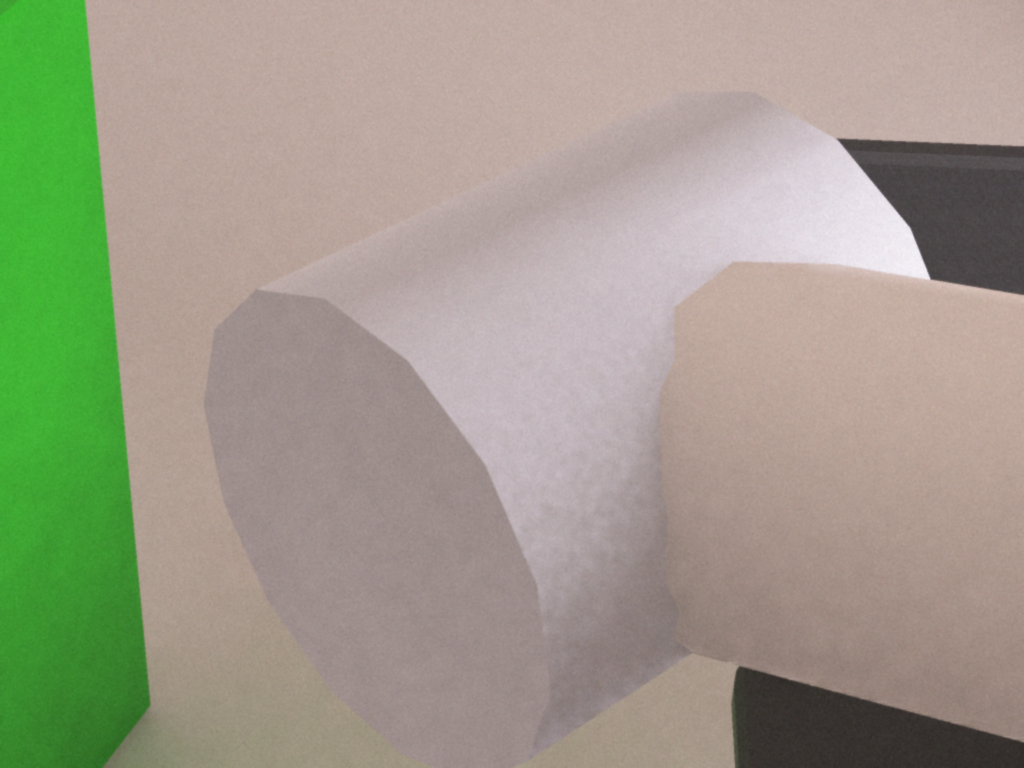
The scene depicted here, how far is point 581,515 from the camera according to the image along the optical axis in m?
0.417

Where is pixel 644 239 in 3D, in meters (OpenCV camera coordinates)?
(0.025, -0.027, 0.444)

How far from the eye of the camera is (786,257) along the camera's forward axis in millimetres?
453

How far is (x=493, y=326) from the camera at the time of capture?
16.62 inches

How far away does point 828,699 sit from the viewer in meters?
1.507

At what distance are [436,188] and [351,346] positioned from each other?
236.2 centimetres

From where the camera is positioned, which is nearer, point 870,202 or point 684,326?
point 684,326

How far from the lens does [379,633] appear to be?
463 millimetres

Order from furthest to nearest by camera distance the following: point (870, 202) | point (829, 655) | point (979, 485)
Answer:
point (870, 202)
point (829, 655)
point (979, 485)

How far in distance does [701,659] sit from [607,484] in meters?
1.780

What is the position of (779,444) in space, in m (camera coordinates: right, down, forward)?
(0.048, 0.011, 0.417)

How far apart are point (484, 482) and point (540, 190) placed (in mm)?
73

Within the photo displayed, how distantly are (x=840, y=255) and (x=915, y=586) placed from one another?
0.080 m

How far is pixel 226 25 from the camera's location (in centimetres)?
305.8

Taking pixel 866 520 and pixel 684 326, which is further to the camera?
pixel 684 326

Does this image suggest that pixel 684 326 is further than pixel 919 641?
Yes

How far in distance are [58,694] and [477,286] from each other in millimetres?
1563

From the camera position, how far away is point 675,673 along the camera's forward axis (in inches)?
85.15

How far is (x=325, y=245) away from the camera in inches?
105.44

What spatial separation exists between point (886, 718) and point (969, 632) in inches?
44.03

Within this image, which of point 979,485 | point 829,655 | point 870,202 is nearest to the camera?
point 979,485

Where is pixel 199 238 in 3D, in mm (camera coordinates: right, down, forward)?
(-357, -166, 2681)

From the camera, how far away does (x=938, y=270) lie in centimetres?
133.9
